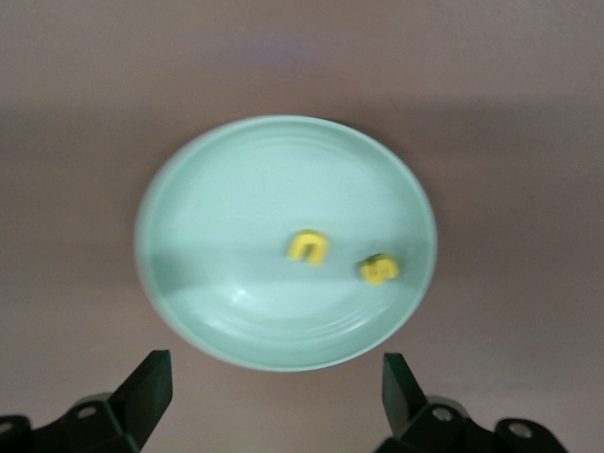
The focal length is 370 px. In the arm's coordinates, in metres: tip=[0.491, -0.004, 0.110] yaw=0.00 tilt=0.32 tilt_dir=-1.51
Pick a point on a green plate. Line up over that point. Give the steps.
Green plate: pixel (225, 208)
Where the gripper would land: (284, 244)
Offset right in the image ≈ -0.040 m
Offset up in the image ≈ 0.030 m
Image right, in the arm's axes = (cos(yaw), sin(yaw)) = (cos(0.00), sin(0.00)) = (1.000, 0.000)
Image up, in the arm's axes = (-sin(yaw), cos(yaw)) = (0.000, 1.000)
Move = offset right × image right + offset up × image up = -0.040 × (1.000, 0.000) + 0.030 × (0.000, 1.000) = (-0.040, 0.030) m
New position = tip + move = (0.491, -0.004) + (-0.040, 0.030) = (0.451, 0.026) m
Distance to move = √((-0.040)² + 0.030²) = 0.050 m
Lined up already (within 0.02 m)? 0.050 ≥ 0.02, so no
